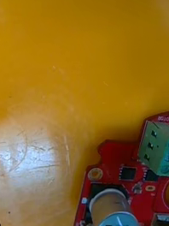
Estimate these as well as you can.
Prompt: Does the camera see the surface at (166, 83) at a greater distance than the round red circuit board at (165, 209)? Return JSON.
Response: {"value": false}

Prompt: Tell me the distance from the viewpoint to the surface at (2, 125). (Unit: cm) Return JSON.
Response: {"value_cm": 12.8}

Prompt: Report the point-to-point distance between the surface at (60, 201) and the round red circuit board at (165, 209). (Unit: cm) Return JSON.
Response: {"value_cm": 4.6}

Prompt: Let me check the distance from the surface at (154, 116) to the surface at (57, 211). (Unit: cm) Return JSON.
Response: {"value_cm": 6.1}

